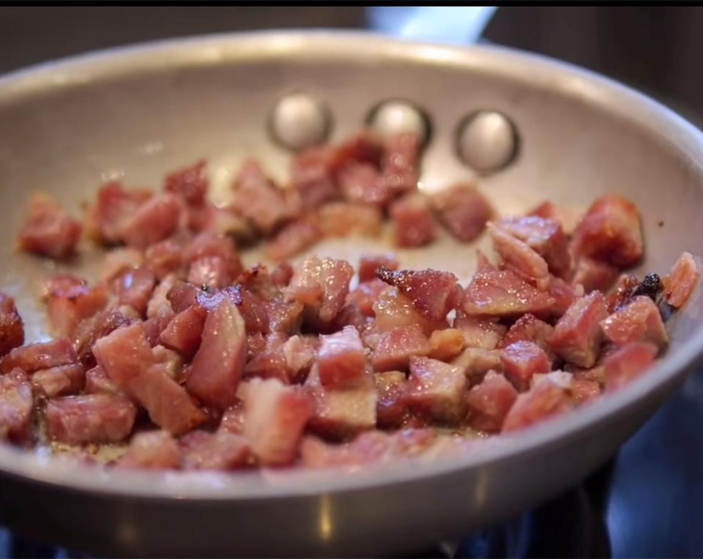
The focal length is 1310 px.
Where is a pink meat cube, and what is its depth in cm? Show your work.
Location: (218, 356)
Endpoints: (210, 404), (228, 300)
Span in pixels = sqrt((228 - 210)^2 + (404 - 300)^2) = 106 px
True span ≈ 2.0 cm
Depth = focal length * true span / span in pixels = 1310 * 2.0 / 106 = 24.7 cm
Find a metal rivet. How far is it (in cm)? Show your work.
Location: (399, 120)
Endpoints: (370, 113), (429, 126)
Span in pixels = sqrt((429 - 370)^2 + (126 - 113)^2) = 60 px
True span ≈ 1.6 cm
Depth = focal length * true span / span in pixels = 1310 * 1.6 / 60 = 34.9 cm
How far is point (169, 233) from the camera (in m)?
0.326
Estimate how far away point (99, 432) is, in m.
0.250
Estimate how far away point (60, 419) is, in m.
0.250
